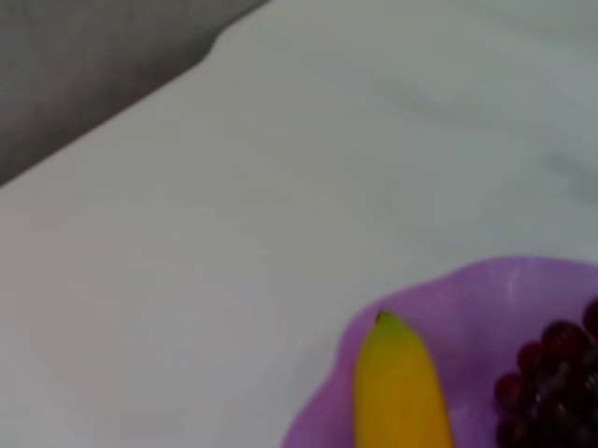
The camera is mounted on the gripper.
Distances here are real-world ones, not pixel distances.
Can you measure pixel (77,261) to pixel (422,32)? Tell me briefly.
It comes to 334 mm.
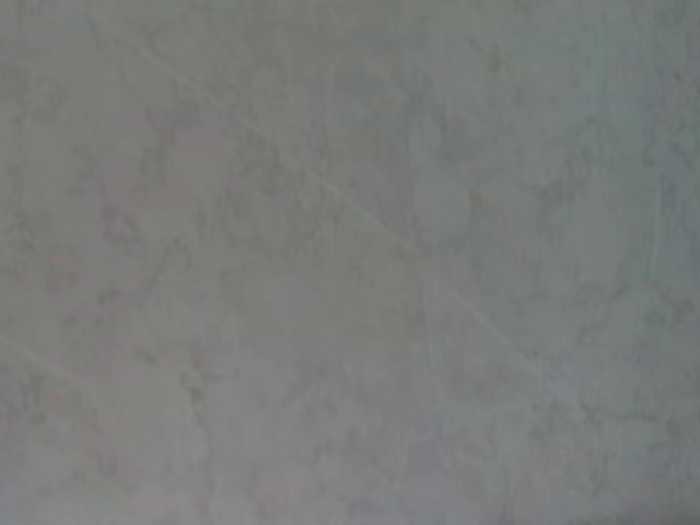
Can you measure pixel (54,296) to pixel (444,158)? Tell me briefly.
It comes to 265 mm.
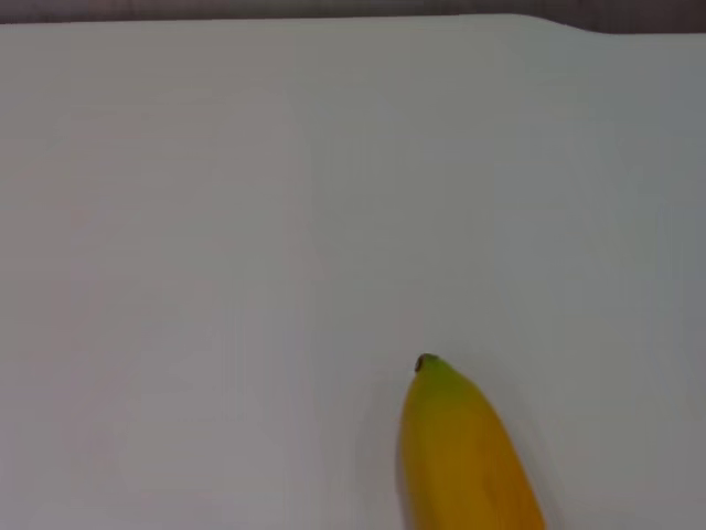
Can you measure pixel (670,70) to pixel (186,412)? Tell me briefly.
It comes to 319 mm.
